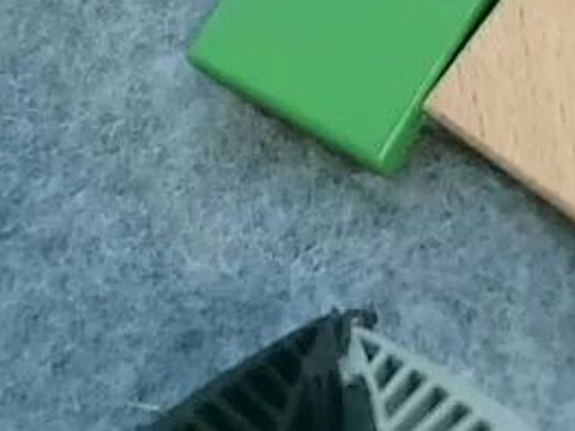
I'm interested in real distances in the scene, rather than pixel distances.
What is the direct line distance between the spot at column 319, row 164 and the spot at column 44, row 38?
56 mm
How do the plain wooden triangle located at column 541, row 90 and the spot at column 194, row 194 compare, which is closer to the camera?
the plain wooden triangle located at column 541, row 90
closer one? the green square located at column 349, row 14 / the spot at column 44, row 38
the green square located at column 349, row 14
the spot at column 449, row 68 vs the spot at column 199, row 166, which is further away
the spot at column 199, row 166
What's the straight distance from the plain wooden triangle located at column 541, row 90 over to the green square located at column 349, row 14?
30 mm
